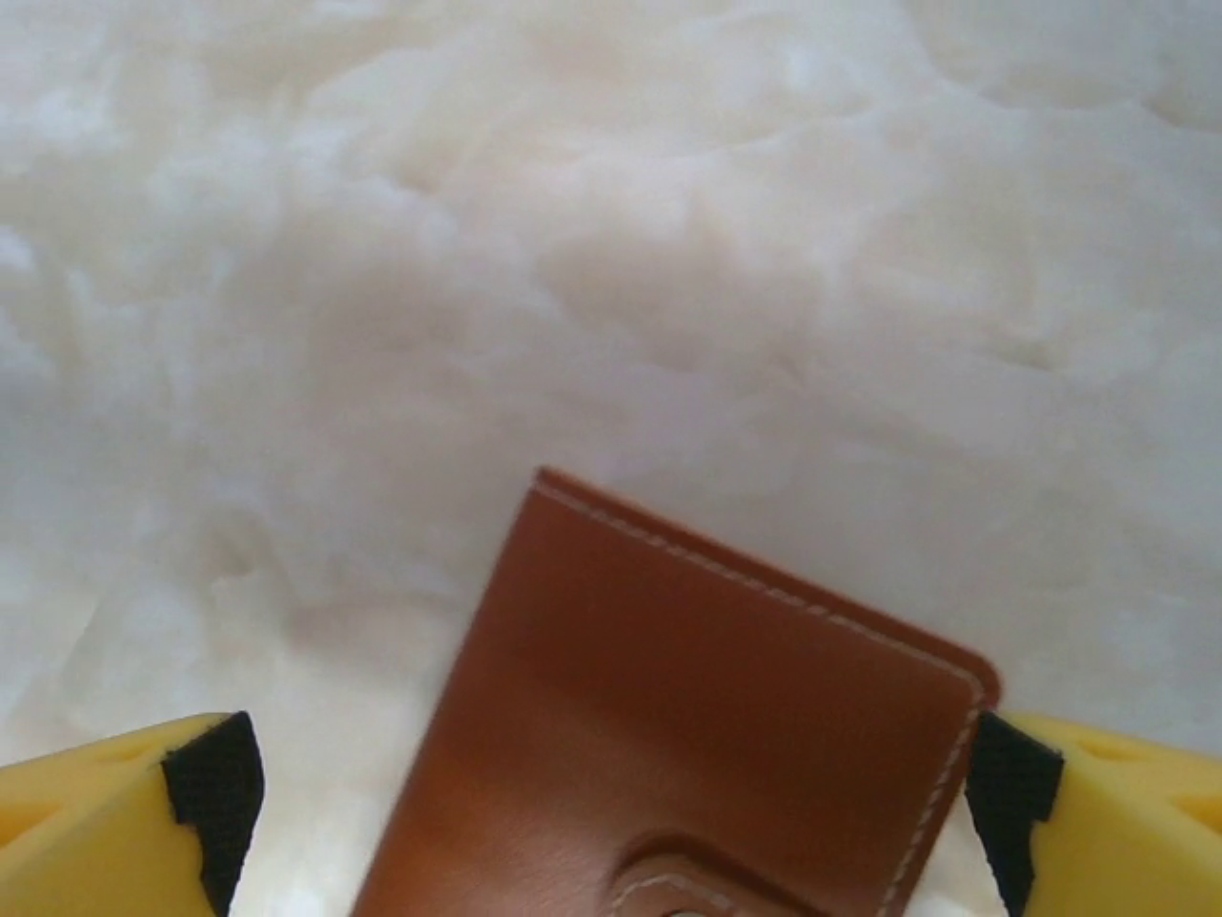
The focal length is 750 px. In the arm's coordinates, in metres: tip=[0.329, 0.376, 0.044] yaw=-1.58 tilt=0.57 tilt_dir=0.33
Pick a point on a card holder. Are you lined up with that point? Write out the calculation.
Card holder: at (676, 730)
Going straight down, the gripper lands at: (637, 720)
Error right in the image ≈ 0.005 m
Error up in the image ≈ -0.001 m
Image right, in the arm's axes = (cos(yaw), sin(yaw)) = (cos(-1.58), sin(-1.58)) = (-0.009, -1.000)
Image up, in the arm's axes = (-sin(yaw), cos(yaw)) = (1.000, -0.009)
Move = error right × image right + error up × image up = 0.005 × (-0.009, -1.000) + (-0.001) × (1.000, -0.009) = (-0.001, -0.005) m
Goal = tip + move = (0.329, 0.376) + (-0.001, -0.005) = (0.328, 0.371) m
Length of the move = √((-0.001)² + (-0.005)²) = 0.005 m
Lined up (within 0.02 m)? 0.005 < 0.02, so yes
